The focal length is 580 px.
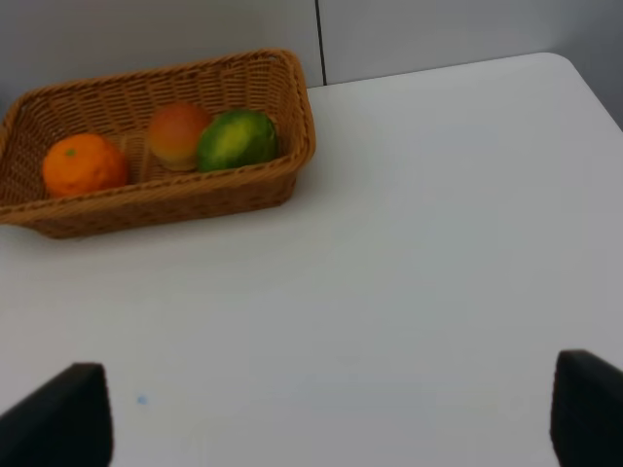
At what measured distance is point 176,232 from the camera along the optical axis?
538 mm

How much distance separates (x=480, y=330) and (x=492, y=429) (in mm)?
75

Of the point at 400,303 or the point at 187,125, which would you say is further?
the point at 187,125

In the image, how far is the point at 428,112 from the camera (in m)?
0.615

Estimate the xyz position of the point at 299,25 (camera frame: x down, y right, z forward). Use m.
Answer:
(-0.220, -0.011, 0.611)

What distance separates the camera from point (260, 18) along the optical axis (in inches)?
23.69

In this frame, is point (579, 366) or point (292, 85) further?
point (292, 85)

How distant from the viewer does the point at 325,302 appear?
46.3 cm

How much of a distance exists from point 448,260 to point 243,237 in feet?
0.585

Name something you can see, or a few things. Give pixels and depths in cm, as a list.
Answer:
- orange-tan basket [176,195]: 47.6 cm

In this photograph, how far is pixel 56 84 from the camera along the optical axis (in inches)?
23.23

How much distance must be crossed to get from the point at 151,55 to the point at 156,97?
5.0cm

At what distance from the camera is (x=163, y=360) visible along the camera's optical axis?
0.444 meters

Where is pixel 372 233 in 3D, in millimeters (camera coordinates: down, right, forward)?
(-4, 54, 506)

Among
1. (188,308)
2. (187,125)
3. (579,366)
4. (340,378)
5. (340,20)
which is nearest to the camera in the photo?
(579,366)

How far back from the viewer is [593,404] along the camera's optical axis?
10.4 centimetres

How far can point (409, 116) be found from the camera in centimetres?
61.4

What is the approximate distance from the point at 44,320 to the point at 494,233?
0.378 metres
